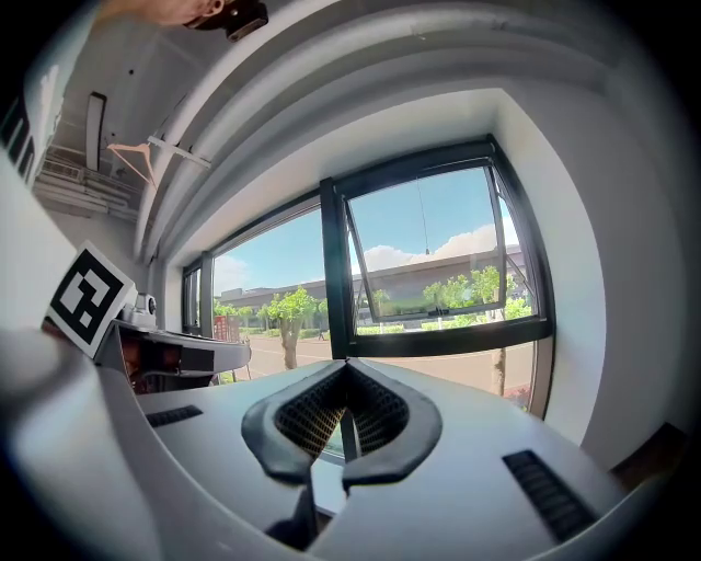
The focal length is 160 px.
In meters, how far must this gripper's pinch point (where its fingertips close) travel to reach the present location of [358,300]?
0.669

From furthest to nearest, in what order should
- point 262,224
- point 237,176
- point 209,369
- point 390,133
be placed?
1. point 262,224
2. point 237,176
3. point 390,133
4. point 209,369

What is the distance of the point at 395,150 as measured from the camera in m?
0.675

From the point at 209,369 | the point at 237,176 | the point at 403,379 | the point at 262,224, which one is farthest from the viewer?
the point at 262,224

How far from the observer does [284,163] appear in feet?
2.224

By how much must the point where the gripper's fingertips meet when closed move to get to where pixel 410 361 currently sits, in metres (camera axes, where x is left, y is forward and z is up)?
(-0.287, 0.582, -0.326)

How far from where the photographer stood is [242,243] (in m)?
1.299

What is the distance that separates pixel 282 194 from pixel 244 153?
341 millimetres

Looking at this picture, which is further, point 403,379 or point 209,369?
point 209,369

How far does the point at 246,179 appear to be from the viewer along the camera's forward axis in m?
0.750

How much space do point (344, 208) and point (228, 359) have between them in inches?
33.02

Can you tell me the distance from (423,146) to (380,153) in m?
0.216

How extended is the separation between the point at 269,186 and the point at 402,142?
732mm

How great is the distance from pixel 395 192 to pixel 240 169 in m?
0.920

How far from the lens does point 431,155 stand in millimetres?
633

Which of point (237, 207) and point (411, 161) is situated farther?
point (237, 207)

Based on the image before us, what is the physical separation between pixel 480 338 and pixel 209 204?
1757mm

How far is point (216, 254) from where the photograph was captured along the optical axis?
1475 millimetres

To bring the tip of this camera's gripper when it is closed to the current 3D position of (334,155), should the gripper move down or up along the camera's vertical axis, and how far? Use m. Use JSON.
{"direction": "up", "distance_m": 0.639}

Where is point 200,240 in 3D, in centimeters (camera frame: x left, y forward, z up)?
(137.1, 121.2, 35.3)

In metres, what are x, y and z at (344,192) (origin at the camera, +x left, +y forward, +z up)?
(0.024, 0.813, 0.454)

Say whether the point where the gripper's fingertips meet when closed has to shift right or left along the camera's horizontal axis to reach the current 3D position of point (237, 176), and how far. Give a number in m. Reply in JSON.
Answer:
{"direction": "left", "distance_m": 0.668}

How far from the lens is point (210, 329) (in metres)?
1.378

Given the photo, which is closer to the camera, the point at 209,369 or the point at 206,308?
the point at 209,369

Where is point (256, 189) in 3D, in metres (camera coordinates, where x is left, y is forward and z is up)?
(0.527, 0.808, 0.512)

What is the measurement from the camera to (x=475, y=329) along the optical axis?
0.531m

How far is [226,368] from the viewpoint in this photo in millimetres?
115
